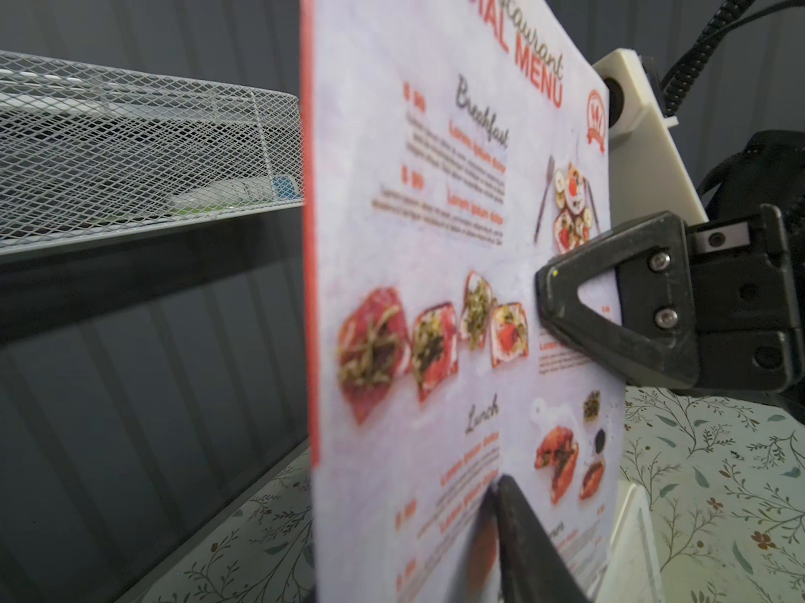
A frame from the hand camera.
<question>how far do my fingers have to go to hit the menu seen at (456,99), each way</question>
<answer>0.3 centimetres right / 9.2 centimetres up / 2.4 centimetres forward.</answer>
